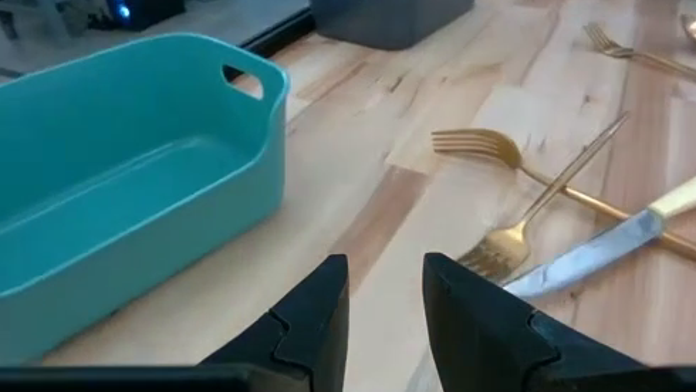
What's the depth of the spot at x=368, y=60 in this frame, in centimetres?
45.3 centimetres

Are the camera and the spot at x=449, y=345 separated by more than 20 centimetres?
nope

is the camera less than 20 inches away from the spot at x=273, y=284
yep

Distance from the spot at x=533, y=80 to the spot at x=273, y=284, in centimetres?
29.4 centimetres

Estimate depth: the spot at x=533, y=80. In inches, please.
15.7 inches

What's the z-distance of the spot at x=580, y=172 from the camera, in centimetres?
29.8 centimetres

